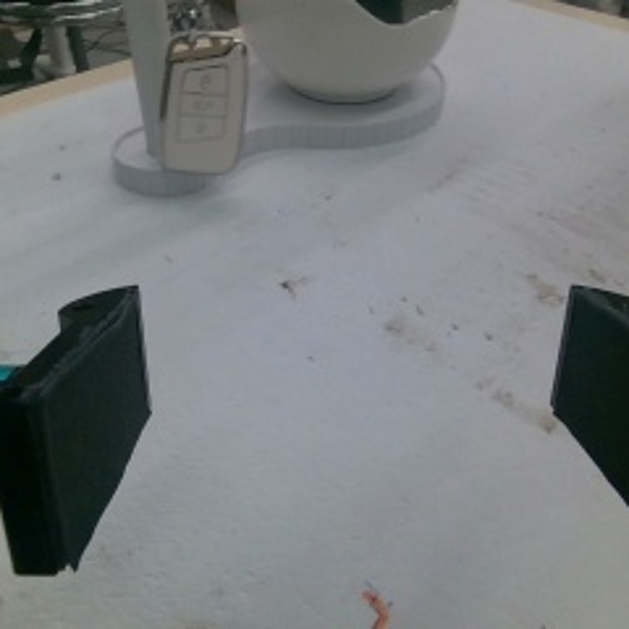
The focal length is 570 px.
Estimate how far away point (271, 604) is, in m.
0.16
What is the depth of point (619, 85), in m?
0.44
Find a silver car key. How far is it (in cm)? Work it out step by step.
Pixel: (205, 56)
Opposite edges: (163, 102), (244, 106)
Size in the image = √((244 - 163)² + (106 - 102)²) = 81 px
Actual size ≈ 3.9 cm
Depth = focal length × actual size / size in the image = 570 × 3.9 / 81 = 27.4 cm
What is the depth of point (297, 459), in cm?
19.3
